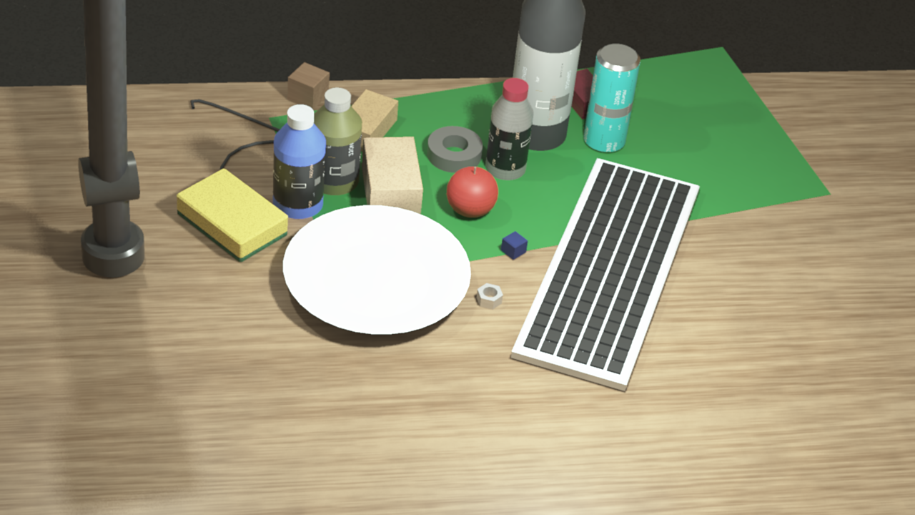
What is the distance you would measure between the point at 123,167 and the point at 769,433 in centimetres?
74.9

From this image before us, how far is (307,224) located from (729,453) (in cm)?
55.0

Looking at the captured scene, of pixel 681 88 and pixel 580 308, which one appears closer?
pixel 580 308

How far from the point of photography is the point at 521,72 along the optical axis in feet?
7.452

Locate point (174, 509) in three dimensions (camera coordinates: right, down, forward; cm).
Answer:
(-28.2, 25.1, 187.5)

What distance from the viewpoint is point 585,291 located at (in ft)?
6.987

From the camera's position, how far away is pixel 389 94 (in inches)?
94.25

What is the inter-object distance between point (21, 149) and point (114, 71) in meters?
0.405

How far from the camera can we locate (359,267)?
2.148 meters

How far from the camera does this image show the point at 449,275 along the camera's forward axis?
213.5 centimetres

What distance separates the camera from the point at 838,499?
6.414 feet

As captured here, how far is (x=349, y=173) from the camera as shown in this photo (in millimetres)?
2227

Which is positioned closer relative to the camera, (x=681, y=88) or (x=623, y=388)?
(x=623, y=388)

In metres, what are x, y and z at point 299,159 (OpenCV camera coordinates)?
(-0.179, -0.112, 2.144)

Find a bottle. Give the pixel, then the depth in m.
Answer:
(339, 141), 2.187 m

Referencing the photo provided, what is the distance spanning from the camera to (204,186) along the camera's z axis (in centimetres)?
218.9

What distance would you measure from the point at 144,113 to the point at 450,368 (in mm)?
556
